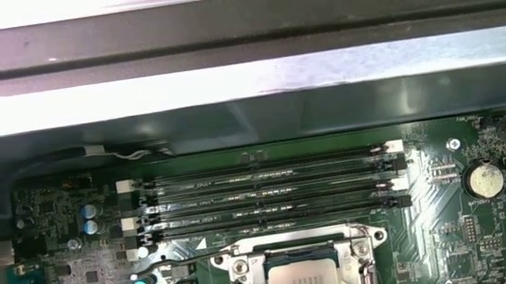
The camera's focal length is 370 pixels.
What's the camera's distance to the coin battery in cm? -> 21 cm
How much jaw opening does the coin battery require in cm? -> 2 cm
